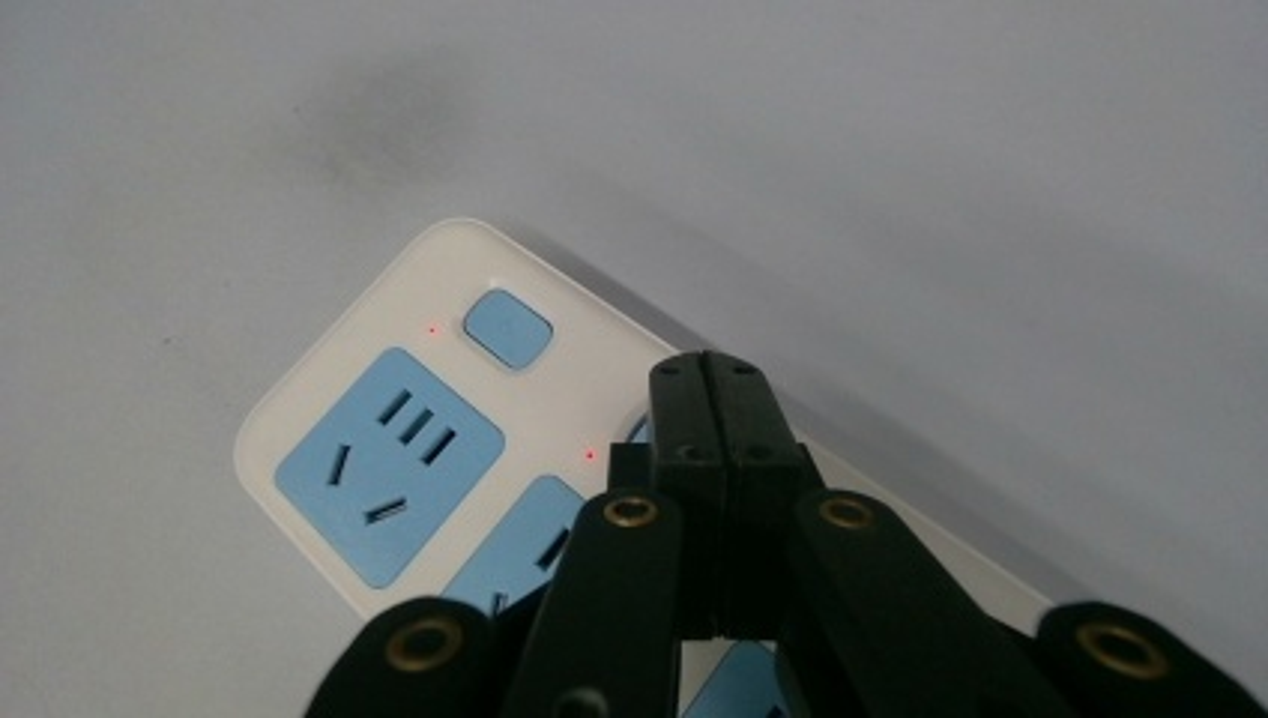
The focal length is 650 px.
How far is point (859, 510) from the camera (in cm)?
7.2
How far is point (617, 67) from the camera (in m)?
0.181
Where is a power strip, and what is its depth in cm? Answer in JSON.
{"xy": [381, 450], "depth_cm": 11.9}
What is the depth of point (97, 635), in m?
0.146
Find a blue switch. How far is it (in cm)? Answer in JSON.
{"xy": [506, 327], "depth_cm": 12.4}
